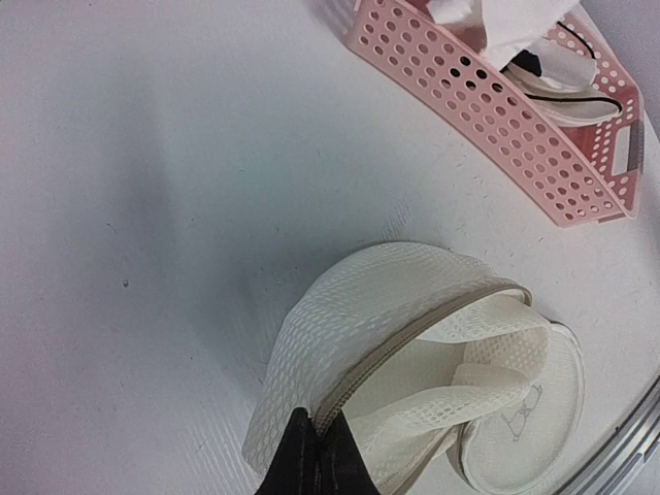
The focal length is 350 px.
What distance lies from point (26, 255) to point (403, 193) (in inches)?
11.30

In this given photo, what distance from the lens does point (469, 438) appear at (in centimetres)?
21.5

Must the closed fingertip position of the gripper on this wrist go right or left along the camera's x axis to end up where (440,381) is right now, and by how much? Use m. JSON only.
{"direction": "right", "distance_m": 0.075}

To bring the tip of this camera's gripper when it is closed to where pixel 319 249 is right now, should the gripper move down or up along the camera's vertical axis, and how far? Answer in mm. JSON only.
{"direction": "up", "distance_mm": 48}

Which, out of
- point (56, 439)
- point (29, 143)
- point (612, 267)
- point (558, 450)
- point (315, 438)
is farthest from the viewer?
point (612, 267)

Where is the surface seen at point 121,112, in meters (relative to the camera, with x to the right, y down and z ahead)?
(-0.153, -0.099, 0.227)

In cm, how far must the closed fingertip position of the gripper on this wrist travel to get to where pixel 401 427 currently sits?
7.8

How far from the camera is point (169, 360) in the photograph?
0.667 ft

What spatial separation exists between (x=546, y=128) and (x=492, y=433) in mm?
238

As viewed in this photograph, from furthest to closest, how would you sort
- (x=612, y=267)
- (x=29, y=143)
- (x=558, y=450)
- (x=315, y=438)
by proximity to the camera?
(x=612, y=267) > (x=558, y=450) > (x=29, y=143) > (x=315, y=438)

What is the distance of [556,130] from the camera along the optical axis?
204 mm

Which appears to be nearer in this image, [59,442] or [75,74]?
[59,442]

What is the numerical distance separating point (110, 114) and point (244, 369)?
0.21 m

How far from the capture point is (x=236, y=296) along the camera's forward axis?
220 millimetres

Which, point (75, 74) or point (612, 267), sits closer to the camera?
point (75, 74)

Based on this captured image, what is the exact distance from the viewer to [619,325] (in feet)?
0.94

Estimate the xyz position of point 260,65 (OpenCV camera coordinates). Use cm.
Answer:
(-4.9, -14.2, 25.7)

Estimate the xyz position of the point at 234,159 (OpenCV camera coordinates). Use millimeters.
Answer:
(-61, -58, 238)

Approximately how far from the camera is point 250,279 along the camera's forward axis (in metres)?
0.22

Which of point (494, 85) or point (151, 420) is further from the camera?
point (494, 85)

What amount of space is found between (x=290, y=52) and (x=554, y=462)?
1.464 feet

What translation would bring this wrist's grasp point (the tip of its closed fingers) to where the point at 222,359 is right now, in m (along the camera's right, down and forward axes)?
(-0.062, 0.022, 0.117)

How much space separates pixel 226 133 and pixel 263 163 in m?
0.04

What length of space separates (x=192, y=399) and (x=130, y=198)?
0.14 meters

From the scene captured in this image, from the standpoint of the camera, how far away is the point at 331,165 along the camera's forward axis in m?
0.25

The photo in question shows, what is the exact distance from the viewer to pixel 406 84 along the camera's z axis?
271 millimetres

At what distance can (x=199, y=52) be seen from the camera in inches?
9.82
